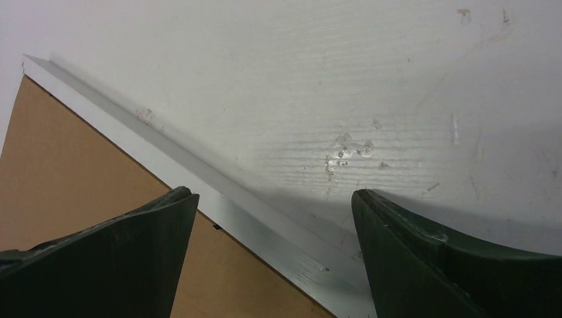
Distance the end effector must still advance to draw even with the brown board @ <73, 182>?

6.8 cm

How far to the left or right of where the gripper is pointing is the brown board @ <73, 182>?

left 18.4 cm

